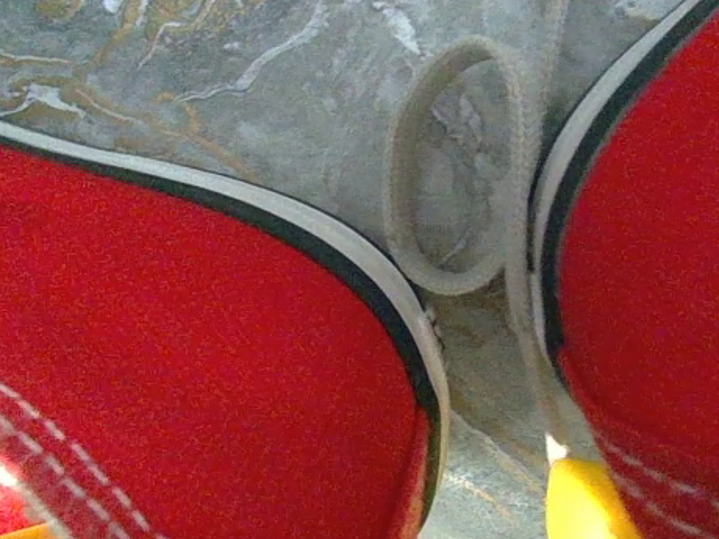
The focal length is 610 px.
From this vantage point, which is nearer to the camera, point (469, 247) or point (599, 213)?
point (599, 213)

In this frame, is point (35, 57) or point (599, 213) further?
point (35, 57)

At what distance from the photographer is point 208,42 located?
4.17 inches

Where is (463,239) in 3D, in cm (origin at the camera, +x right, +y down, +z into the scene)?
(1.8, -0.5, 10.3)

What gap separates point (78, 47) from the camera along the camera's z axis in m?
0.111

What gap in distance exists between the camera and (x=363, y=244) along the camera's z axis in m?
0.104

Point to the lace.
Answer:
(397, 174)

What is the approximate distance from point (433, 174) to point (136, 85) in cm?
5.6

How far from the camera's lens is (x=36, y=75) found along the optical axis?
0.114m

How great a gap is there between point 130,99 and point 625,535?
0.103 m

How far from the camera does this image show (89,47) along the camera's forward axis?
11.1 cm

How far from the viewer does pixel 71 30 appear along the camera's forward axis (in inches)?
4.37

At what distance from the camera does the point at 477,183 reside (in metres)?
0.101

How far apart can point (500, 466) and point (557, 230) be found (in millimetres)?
47

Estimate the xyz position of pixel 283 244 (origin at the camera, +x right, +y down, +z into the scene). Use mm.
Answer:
(-12, -4, 100)

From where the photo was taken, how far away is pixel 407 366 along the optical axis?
96 mm

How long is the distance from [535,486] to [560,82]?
0.071 m
